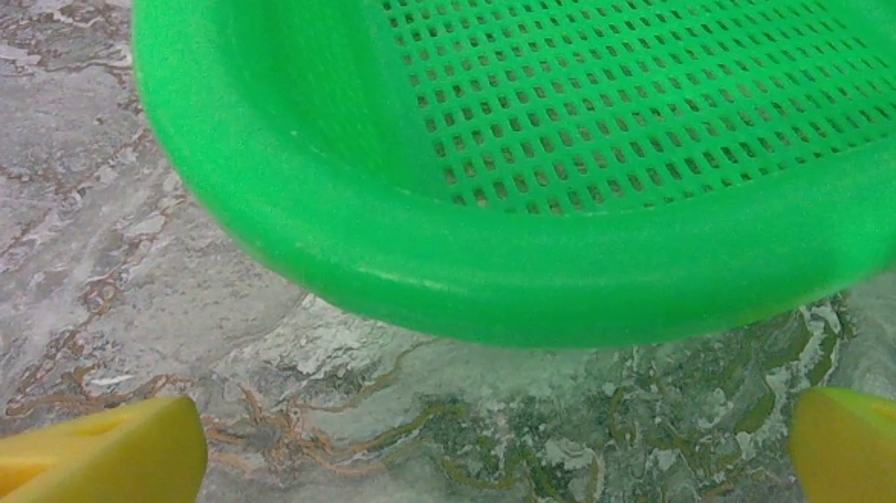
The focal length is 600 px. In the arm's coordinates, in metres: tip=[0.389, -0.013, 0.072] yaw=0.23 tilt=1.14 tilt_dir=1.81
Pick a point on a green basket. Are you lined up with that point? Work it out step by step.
Green basket: at (531, 87)
Where the gripper would land if it went straight down: (498, 422)
Gap right in the image ≈ 0.013 m
Gap up in the image ≈ 0.131 m
Image right, in the arm's axes = (cos(yaw), sin(yaw)) = (cos(0.23), sin(0.23)) = (0.974, 0.228)
Image up, in the arm's axes = (-sin(yaw), cos(yaw)) = (-0.228, 0.974)
Move = gap right * image right + gap up * image up = 0.013 * (0.974, 0.228) + 0.131 * (-0.228, 0.974) = (-0.017, 0.131) m
Goal = tip + move = (0.389, -0.013) + (-0.017, 0.131) = (0.372, 0.118) m
Length of the move = sqrt((-0.017)^2 + 0.131^2) = 0.132 m
Lined up (within 0.02 m)? 0.132 >= 0.02, so no
